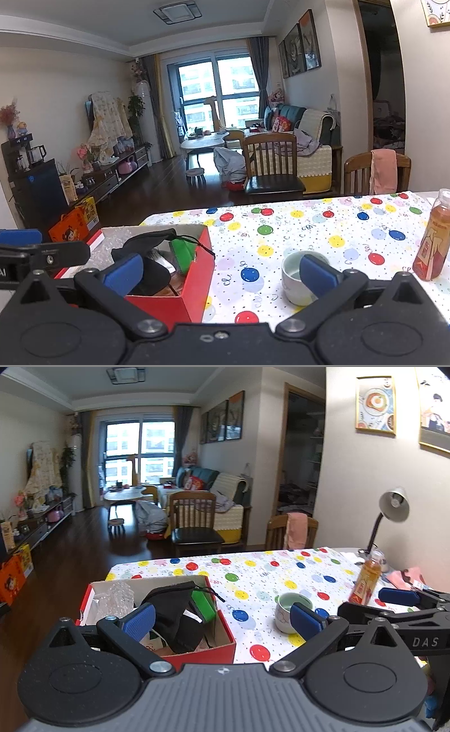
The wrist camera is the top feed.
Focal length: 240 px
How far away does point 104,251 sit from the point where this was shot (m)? 0.522 m
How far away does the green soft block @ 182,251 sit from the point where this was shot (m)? 0.405 m
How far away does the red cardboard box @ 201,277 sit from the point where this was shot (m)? 0.412 m
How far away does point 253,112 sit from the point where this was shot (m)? 4.935 m
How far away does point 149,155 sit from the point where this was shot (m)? 4.641 m
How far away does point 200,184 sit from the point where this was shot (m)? 3.261 m
